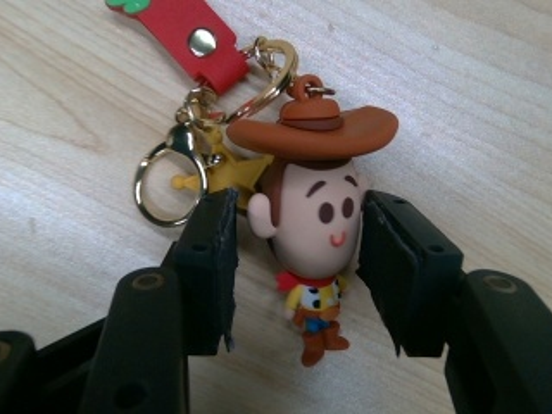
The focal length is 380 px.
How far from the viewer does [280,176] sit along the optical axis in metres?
0.089

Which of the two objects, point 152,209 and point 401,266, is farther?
point 152,209

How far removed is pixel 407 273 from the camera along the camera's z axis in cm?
7.1

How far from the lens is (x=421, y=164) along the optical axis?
11.5 cm

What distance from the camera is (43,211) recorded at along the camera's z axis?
0.341 ft

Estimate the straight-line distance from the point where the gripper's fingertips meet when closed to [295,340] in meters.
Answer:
0.034

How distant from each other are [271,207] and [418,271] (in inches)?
1.44

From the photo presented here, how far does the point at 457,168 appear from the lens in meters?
0.116

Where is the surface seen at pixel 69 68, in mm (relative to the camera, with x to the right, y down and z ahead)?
(-57, -39, 102)

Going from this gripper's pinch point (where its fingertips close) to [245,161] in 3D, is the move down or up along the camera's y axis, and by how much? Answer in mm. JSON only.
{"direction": "up", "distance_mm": 19}

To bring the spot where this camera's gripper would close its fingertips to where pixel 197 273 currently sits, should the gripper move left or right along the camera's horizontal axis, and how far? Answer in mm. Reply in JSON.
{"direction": "left", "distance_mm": 21}

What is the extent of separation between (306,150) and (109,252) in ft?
0.215

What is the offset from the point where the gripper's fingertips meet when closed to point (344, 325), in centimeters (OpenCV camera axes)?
(1.4, 3.0, 0.3)

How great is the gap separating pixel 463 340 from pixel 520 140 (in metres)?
0.082

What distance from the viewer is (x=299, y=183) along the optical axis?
0.286ft

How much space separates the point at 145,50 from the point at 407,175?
85 millimetres

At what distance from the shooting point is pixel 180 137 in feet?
0.326

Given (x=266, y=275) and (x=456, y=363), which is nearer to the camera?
(x=456, y=363)

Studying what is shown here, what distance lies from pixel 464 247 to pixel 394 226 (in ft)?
0.174

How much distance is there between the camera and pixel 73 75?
4.03 inches

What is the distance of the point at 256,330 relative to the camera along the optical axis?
0.112 meters

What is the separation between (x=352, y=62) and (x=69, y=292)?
106 millimetres

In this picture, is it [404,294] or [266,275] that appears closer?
[404,294]

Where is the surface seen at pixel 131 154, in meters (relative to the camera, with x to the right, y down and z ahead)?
(-0.041, -0.015, 0.105)

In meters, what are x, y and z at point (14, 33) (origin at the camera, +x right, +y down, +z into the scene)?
(-0.071, -0.047, 0.100)
